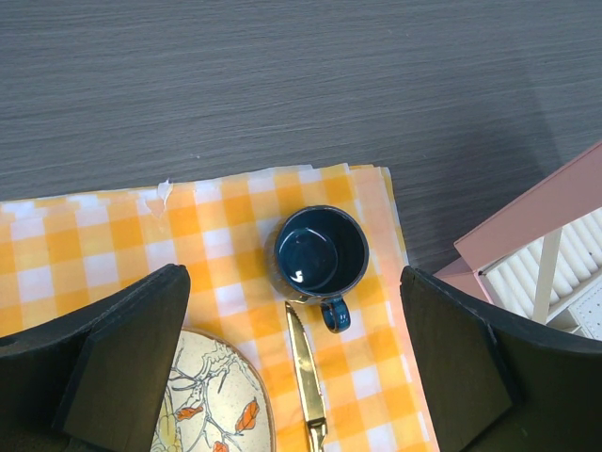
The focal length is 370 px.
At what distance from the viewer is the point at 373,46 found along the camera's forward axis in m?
0.422

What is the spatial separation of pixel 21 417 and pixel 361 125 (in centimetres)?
37.9

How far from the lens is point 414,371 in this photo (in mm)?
344

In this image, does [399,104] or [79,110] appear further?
[399,104]

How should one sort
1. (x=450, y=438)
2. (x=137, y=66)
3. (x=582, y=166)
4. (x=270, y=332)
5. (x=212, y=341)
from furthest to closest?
1. (x=137, y=66)
2. (x=270, y=332)
3. (x=212, y=341)
4. (x=582, y=166)
5. (x=450, y=438)

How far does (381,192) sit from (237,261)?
0.160m

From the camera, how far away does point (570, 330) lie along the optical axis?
310 millimetres

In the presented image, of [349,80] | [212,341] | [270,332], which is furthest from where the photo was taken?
[349,80]

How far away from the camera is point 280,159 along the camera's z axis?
1.206 ft

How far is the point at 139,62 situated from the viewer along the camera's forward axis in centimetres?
35.9

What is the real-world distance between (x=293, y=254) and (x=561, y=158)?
0.355 metres

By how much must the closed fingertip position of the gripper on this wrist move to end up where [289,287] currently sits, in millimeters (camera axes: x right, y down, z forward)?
(-6, 28, 138)

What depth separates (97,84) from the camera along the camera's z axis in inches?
13.64

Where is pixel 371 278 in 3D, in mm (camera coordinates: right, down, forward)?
(66, 48, 355)

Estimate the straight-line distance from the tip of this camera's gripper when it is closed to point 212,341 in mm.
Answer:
181

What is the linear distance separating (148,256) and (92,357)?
25.7 centimetres

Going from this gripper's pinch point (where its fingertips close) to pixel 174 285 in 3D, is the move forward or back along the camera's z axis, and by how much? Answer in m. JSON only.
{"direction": "back", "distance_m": 0.018}

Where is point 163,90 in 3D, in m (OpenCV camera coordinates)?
(-0.135, -0.134, 0.358)

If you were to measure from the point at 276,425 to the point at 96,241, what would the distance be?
0.720 ft

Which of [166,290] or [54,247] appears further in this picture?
[54,247]

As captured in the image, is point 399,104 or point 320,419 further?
point 399,104

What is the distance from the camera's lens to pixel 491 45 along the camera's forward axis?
45.9 cm

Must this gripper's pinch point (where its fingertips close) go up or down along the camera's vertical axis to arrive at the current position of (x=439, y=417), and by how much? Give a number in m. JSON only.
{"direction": "down", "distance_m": 0.038}

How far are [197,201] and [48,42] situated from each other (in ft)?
0.682

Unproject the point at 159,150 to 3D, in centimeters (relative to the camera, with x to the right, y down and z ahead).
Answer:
(-13.3, -7.3, 34.5)

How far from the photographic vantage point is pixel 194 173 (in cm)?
34.7

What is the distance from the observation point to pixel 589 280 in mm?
328
